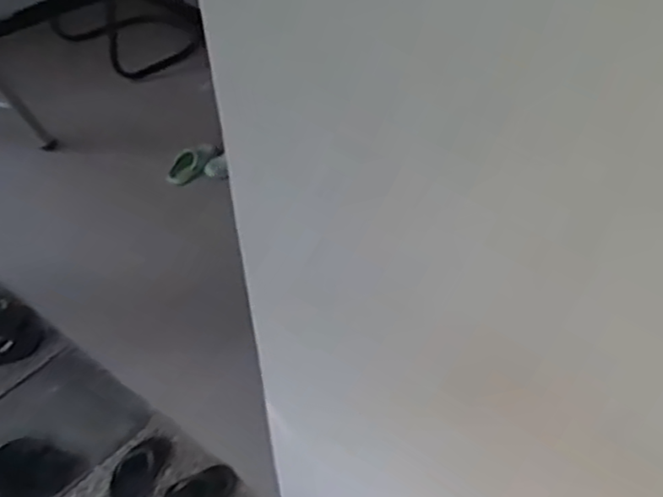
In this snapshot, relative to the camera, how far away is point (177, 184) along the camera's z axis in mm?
2833

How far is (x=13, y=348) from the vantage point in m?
2.109

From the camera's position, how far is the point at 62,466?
1.887m

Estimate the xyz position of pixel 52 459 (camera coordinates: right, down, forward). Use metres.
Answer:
(-0.734, 0.563, 1.879)

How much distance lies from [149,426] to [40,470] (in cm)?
28.5

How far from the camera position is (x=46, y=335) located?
7.061 feet

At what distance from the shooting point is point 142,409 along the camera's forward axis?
6.538ft

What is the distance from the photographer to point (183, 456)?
6.322 ft

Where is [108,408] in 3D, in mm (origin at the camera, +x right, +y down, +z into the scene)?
(-627, 457, 1993)

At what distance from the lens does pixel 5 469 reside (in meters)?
1.837

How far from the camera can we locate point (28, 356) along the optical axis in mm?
2110

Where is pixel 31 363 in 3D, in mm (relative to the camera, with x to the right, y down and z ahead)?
(-872, 339, 2084)

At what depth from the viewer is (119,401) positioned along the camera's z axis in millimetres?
2009

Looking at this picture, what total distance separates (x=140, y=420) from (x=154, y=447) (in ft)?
0.357
